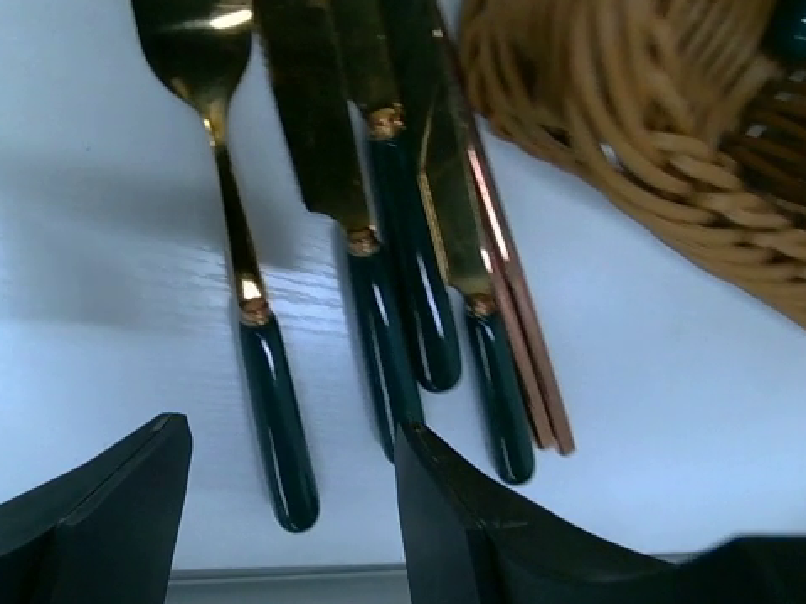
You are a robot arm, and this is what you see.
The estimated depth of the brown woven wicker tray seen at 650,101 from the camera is 10 cm.
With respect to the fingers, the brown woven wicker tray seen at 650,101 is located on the right.
